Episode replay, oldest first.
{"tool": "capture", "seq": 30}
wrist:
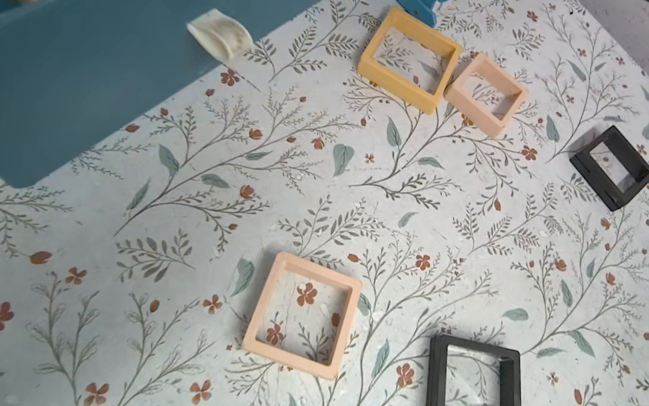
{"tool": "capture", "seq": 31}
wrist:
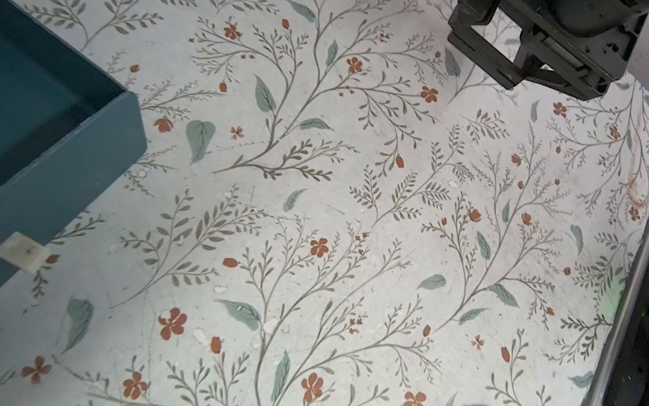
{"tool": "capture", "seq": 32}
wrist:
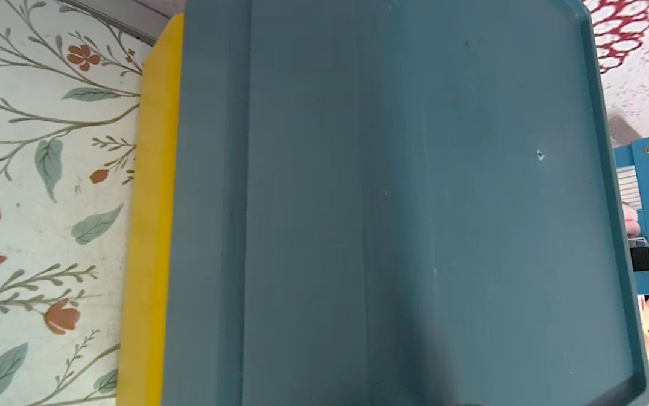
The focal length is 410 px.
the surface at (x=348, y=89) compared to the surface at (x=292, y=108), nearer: The surface at (x=348, y=89)
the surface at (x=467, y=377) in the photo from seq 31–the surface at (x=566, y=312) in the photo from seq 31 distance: 0.118 metres
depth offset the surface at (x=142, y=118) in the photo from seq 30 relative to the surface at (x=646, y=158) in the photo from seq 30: -0.098 metres
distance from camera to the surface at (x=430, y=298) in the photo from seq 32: 0.094 metres
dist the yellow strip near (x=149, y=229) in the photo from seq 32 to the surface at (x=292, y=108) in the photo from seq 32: 0.126 metres
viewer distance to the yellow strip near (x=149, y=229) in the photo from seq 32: 0.222 metres
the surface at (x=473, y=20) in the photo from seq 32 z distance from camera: 0.138 metres
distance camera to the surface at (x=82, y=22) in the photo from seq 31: 0.319 metres
